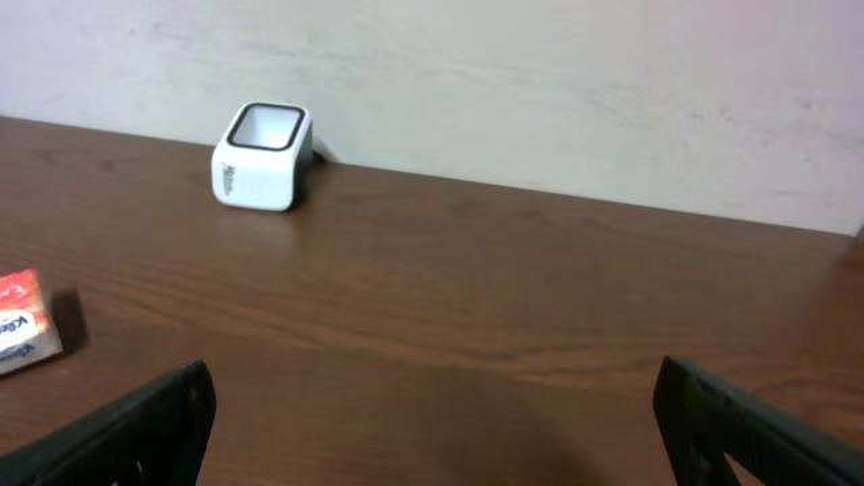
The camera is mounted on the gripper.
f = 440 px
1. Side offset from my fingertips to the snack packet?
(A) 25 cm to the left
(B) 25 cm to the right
A
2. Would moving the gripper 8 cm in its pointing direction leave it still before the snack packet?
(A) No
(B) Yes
B
